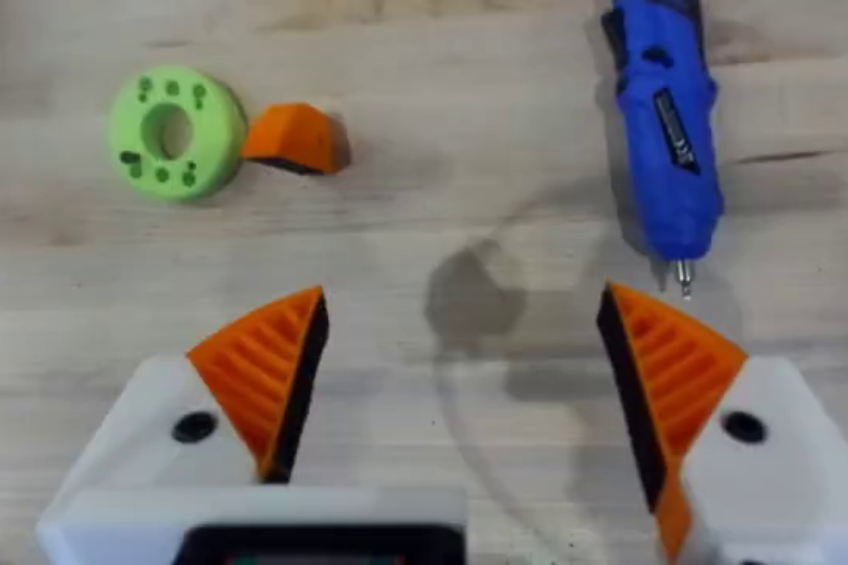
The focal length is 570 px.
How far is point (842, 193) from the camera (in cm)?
34.1
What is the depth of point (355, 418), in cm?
39.2
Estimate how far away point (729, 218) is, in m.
0.350
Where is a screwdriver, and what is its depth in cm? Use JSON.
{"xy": [663, 132], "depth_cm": 31.4}
